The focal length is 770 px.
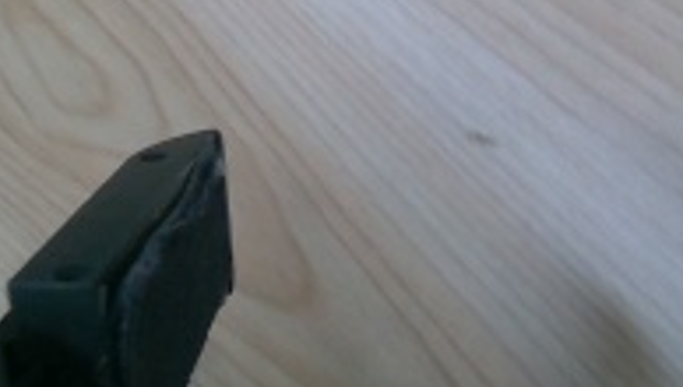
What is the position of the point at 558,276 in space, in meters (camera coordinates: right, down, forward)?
(0.036, 0.014, 0.127)

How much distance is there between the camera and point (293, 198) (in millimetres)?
134

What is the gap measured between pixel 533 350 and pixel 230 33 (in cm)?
7.9

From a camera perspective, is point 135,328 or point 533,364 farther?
point 533,364

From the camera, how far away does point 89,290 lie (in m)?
0.07

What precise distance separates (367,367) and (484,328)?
0.02 metres

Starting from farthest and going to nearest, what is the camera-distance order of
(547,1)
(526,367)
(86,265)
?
(547,1) > (526,367) > (86,265)

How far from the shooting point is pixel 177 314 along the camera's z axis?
0.262ft

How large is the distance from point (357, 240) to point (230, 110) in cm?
3.4

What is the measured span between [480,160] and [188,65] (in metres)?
0.06

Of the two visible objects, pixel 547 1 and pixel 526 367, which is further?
pixel 547 1

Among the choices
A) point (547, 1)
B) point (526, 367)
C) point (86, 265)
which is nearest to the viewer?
point (86, 265)

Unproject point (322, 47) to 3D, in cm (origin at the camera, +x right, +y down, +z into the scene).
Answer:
(-0.3, -2.8, 14.3)

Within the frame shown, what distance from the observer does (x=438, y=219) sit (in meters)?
0.13

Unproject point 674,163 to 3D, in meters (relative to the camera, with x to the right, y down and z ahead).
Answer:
(0.059, -0.005, 0.131)

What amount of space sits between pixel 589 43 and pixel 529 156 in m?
0.03

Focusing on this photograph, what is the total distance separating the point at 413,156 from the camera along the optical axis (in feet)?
0.44

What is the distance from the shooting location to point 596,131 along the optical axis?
13.4 cm

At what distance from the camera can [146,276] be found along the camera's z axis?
71mm

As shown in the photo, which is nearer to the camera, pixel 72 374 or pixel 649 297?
pixel 72 374

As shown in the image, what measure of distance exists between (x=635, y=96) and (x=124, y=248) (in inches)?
3.95

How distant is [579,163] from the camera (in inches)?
5.22

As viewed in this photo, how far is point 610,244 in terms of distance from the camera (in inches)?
5.03
